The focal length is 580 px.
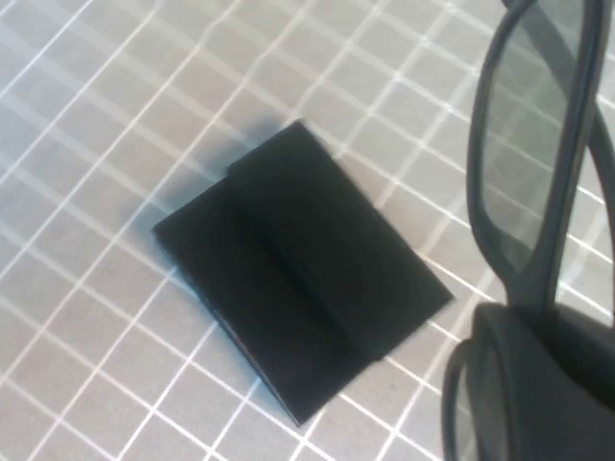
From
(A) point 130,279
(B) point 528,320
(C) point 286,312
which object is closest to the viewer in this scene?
(B) point 528,320

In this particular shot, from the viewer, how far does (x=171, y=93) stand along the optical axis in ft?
1.500

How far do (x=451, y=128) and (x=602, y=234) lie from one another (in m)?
0.138

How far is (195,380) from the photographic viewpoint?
401 mm

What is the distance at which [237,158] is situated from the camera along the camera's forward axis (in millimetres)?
448

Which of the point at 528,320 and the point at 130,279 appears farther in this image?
the point at 130,279

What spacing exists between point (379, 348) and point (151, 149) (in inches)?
8.91

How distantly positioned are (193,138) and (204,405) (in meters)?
0.198

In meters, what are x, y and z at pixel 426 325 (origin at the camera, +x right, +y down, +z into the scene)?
(0.086, 0.059, 0.417)

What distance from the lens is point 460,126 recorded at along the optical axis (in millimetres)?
460

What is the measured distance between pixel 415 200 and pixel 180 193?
17.7cm

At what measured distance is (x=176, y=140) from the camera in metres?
0.447

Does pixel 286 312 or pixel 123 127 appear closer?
pixel 286 312

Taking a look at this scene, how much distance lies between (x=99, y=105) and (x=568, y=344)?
43.1 cm

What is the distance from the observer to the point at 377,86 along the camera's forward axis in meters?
0.467

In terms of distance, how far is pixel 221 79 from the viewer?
18.21 inches

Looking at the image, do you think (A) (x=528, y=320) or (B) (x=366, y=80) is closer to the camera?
(A) (x=528, y=320)

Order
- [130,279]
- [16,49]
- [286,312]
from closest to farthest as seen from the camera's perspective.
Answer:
[286,312] < [130,279] < [16,49]

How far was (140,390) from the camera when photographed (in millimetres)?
398

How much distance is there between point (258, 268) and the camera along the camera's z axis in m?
0.386

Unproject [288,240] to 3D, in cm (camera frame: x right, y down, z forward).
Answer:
(-1.1, -0.2, 39.0)

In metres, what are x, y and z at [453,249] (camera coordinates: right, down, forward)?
(0.109, 0.005, 0.433)

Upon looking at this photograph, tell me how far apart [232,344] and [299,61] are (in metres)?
0.230
